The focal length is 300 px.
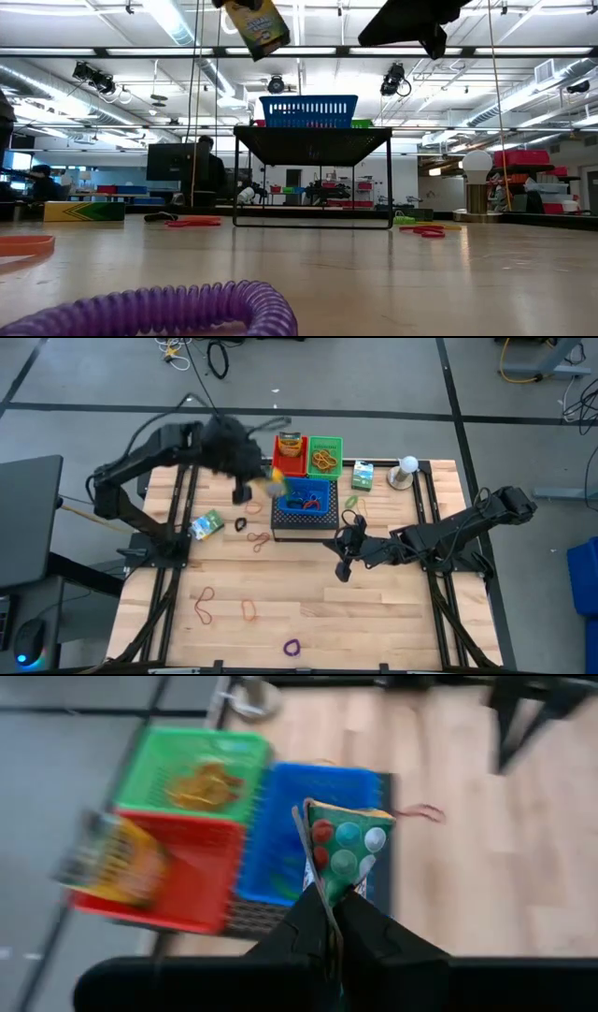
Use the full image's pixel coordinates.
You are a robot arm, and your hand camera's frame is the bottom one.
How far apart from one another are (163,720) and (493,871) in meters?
1.974

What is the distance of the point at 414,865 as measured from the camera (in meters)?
0.467

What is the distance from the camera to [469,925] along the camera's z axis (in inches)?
16.72

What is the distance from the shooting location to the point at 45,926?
141.3 cm

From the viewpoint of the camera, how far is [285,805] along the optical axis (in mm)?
361

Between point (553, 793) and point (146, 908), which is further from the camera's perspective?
point (553, 793)

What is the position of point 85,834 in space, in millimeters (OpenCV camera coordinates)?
(-192, -10, 266)

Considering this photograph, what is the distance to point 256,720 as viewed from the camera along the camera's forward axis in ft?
2.043

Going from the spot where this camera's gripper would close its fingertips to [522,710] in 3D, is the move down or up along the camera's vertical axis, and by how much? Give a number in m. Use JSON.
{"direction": "up", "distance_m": 0.135}

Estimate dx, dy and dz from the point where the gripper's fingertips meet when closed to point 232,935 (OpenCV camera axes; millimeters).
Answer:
(-84, 76, 212)

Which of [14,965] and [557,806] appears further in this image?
[14,965]

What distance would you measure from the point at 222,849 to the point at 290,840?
8.4 centimetres

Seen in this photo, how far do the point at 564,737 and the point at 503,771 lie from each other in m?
0.402

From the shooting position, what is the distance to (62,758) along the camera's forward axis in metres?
1.826

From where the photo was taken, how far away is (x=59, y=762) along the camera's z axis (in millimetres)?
1815

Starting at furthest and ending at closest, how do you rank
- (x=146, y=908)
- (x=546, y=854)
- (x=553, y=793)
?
(x=553, y=793) → (x=546, y=854) → (x=146, y=908)

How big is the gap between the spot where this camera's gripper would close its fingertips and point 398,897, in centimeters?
37.2

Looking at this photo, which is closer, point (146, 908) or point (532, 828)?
point (146, 908)

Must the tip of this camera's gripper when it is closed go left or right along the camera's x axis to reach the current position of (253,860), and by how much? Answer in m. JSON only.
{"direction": "left", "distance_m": 0.058}

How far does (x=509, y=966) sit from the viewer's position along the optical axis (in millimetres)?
35

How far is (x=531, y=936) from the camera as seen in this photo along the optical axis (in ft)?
1.344

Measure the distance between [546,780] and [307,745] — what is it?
41.3 centimetres

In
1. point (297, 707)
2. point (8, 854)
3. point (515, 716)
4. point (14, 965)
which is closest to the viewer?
point (515, 716)

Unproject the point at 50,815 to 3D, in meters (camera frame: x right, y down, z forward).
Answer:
(-1.396, -0.174, 1.667)

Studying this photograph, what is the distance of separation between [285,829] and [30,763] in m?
2.272

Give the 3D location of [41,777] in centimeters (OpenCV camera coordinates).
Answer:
(-155.1, -41.5, 178.5)

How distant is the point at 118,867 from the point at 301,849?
0.596 ft
